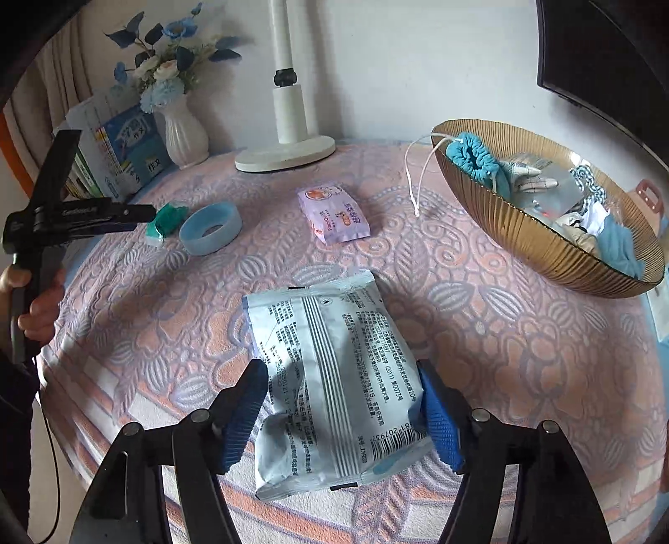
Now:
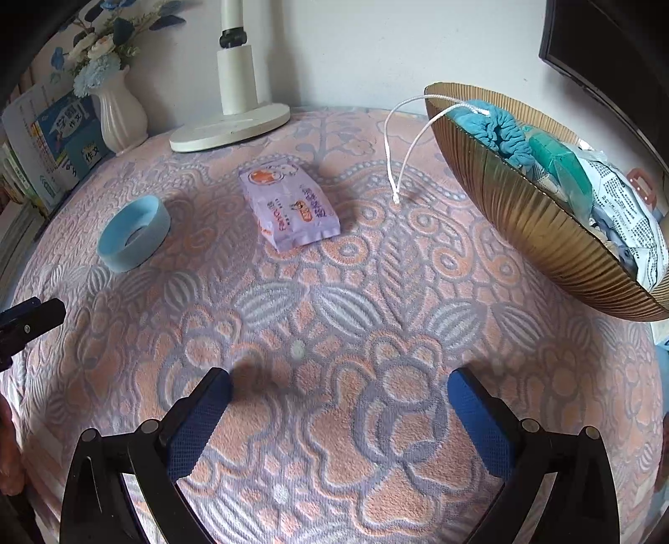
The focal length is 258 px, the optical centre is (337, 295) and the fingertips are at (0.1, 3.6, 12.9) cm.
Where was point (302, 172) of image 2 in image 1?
[345, 193]
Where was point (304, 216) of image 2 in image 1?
[345, 221]
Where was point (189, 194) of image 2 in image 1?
[256, 204]
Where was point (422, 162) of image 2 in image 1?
[438, 186]
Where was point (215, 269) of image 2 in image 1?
[279, 255]
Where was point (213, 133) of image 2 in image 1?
[272, 158]
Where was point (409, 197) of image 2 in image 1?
[426, 213]
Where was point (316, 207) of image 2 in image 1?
[353, 216]
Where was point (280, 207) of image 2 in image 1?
[328, 215]
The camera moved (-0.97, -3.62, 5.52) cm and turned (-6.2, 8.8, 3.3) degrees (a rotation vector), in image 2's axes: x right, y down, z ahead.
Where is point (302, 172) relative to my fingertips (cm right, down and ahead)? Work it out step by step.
In image 1: (345, 193)
Lens distortion: too large to triangulate
Estimated depth ≈ 15.7 cm
Right of the camera ≈ -2.3 cm
Down from the camera ≈ -8.2 cm
Offset = (right, down, depth) - fingertips = (-2.3, -8.2, 15.7) - (0.1, 3.6, 12.9) = (-2.4, -11.8, 2.8) cm
Between the fingers? no
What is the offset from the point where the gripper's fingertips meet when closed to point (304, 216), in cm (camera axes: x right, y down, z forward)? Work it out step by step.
In image 1: (345, 221)
Lens distortion: small
Corrected for the turn = (345, 221) rotated by (6.2, -8.8, -3.3) degrees = (299, 190)
Parallax in y = 190 - 216 = -26 px
Pixels from centre = 190 - 295 = -105 px
Depth = (focal length × move down - pixels from centre × move ahead) / parallax = (258 × (-3.62) - (-105) × 5.52) / (-26) = (-933.96 - (-579.6)) / (-26) = -354.36 / (-26) = 13.6 cm
Right of the camera ≈ -1.8 cm
Down from the camera ≈ -4.4 cm
Offset = (right, down, depth) - fingertips = (-1.8, -4.4, 13.6) - (0.1, 3.6, 12.9) = (-1.9, -8.0, 0.7) cm
Between the fingers? no
